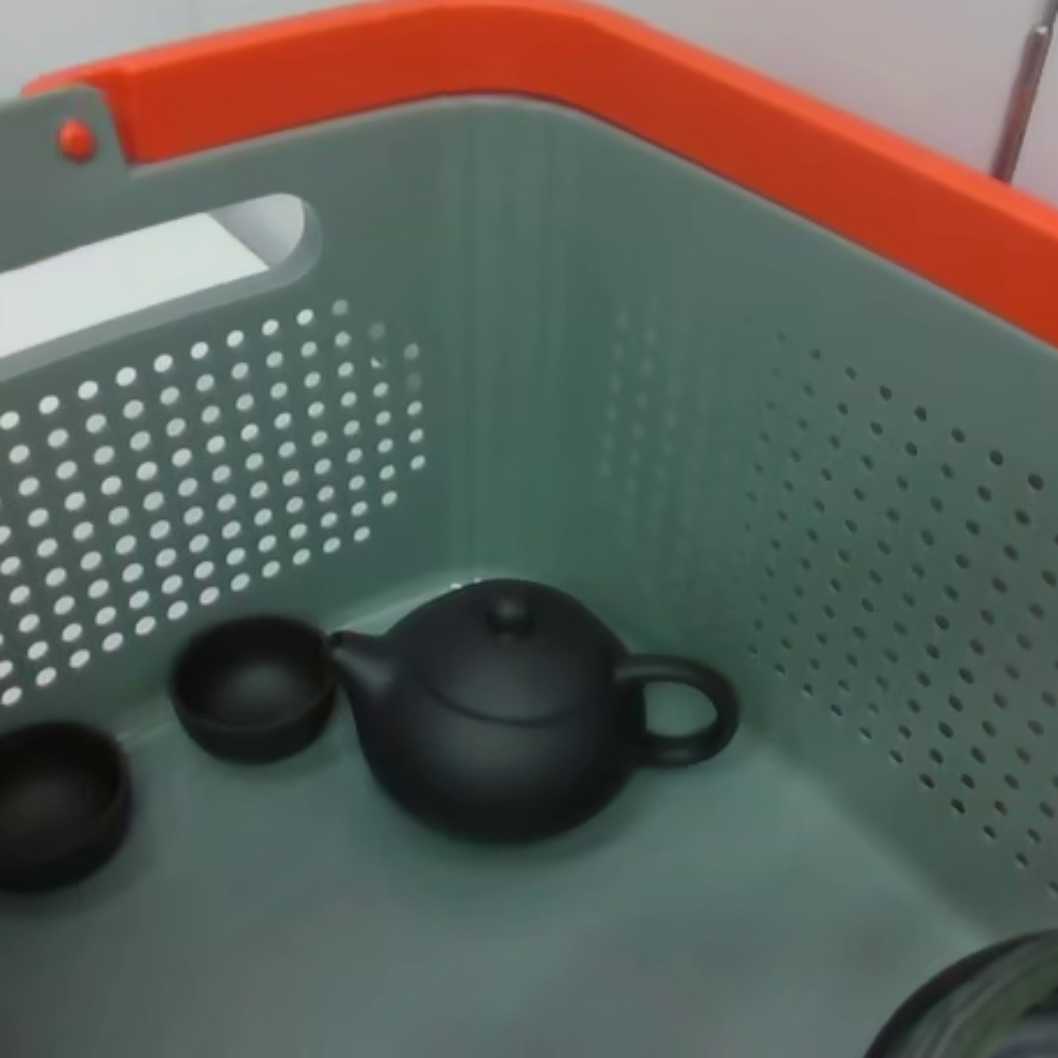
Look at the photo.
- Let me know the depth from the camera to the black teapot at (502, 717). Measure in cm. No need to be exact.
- The camera is 38 centimeters from the black teapot at (502, 717).
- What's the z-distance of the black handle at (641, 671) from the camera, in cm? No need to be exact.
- Maybe 40 centimeters.
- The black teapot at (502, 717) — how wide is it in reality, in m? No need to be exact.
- Just about 0.09 meters.
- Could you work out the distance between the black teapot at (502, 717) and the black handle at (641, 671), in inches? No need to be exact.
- Roughly 2 inches.
